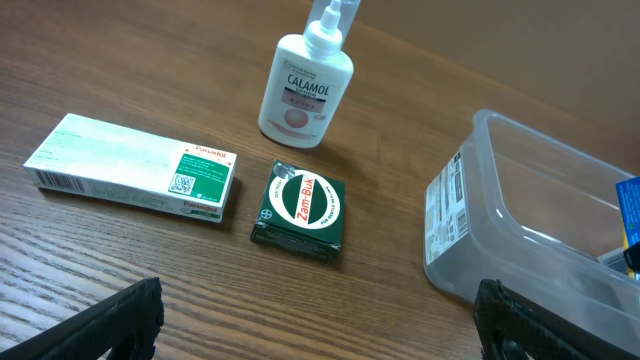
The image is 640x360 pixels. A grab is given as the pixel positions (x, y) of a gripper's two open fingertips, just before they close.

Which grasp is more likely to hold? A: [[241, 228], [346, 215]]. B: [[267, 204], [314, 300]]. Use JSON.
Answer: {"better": "A", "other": "finger_hits_object"}

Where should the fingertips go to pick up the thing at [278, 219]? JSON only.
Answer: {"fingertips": [[247, 197], [347, 229]]}

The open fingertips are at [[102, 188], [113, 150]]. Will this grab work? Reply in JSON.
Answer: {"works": false, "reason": "too_narrow"}

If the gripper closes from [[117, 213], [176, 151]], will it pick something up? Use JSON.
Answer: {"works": true}

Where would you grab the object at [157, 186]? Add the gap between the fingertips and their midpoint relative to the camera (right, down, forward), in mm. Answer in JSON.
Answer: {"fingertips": [[91, 225], [144, 130]], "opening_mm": 90, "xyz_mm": [-141, -6, 229]}

